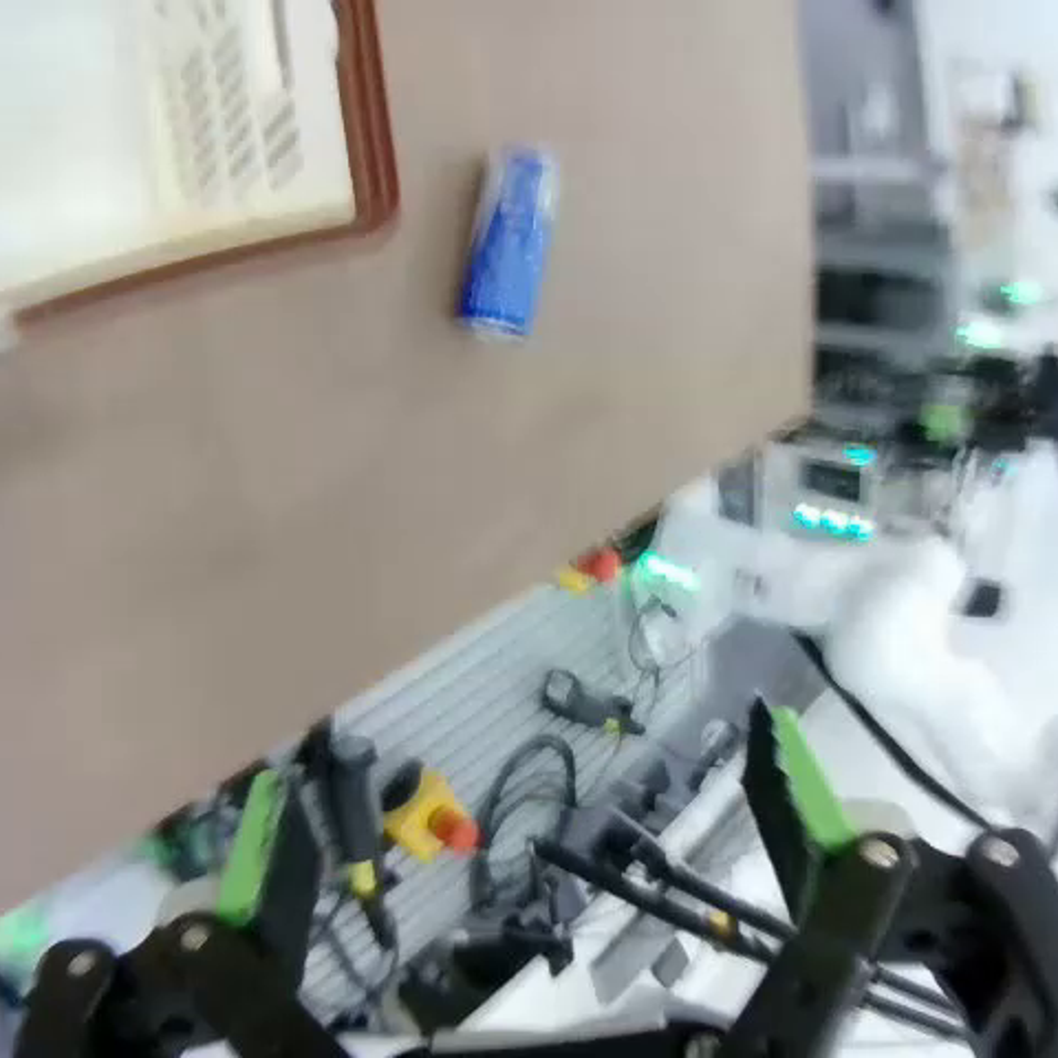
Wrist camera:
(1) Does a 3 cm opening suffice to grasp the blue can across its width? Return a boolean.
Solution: False
